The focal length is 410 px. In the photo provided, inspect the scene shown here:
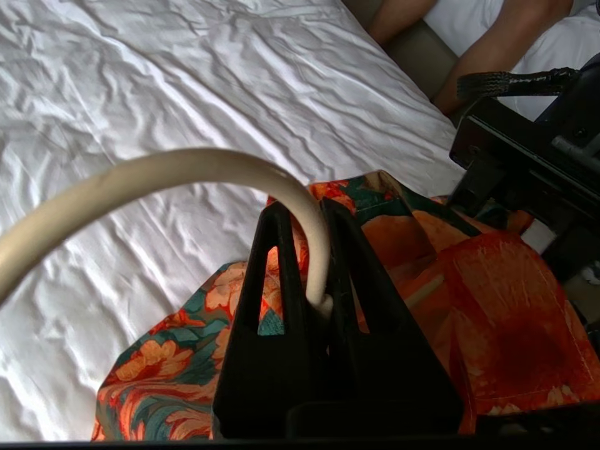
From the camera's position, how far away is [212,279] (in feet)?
1.695

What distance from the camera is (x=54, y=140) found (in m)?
0.536

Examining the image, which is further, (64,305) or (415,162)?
(415,162)

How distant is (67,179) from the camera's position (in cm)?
51.4

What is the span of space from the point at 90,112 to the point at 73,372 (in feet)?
1.180

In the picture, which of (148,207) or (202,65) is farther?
(202,65)

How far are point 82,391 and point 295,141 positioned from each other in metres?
0.458

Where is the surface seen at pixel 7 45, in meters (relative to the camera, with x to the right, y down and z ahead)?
(-0.436, -0.268, 0.569)

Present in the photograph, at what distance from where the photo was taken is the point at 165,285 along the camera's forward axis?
510 mm

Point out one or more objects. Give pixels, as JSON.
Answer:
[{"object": "hanger", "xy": [87, 194]}]

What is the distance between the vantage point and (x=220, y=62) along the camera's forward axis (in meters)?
0.674

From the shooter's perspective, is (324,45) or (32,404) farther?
(324,45)

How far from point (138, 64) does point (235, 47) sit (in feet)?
0.550

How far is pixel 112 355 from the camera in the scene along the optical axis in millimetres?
458

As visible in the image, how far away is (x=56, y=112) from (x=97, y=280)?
0.848 feet

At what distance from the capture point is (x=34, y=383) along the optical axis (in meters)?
0.419

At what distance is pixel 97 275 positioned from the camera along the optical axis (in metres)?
0.486

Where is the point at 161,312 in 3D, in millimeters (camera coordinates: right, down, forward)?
(-175, 110, 496)
